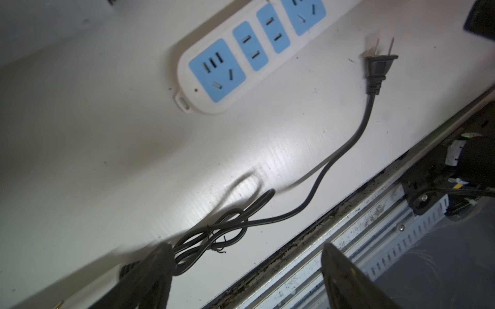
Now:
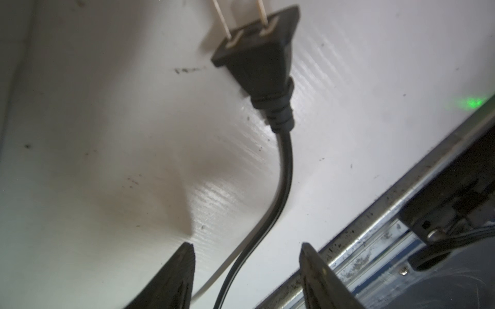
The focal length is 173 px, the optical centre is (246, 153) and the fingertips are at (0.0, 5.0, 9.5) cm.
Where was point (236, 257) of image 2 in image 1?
[325, 164]
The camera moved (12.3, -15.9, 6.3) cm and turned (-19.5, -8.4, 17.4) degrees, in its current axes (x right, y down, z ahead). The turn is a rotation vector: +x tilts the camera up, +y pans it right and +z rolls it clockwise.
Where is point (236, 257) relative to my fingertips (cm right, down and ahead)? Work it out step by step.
In image 1: (325, 164)
Lens distortion: small
Without the rotation = (325, 164) rotated by (19.5, 8.4, -17.4) degrees = (354, 70)
Disparity in y = 70 - 257 = -187 px
Pixels from centre = 70 - 153 = -83 px
Depth = (focal length · move down - pixels from centre · move ahead) / disparity = (173 · (-15.9) - (-83) · 6.3) / (-187) = (-2750.7 - (-522.9)) / (-187) = -2227.8 / (-187) = 11.9 cm
Right of the camera ≈ -0.7 cm
Down from the camera ≈ 6.7 cm
From the fingertips = (right, down, depth) - fingertips = (-0.7, 6.7, 11.9) - (0.0, 5.0, 9.5) = (-0.7, 1.7, 2.4) cm
Between the fingers? no
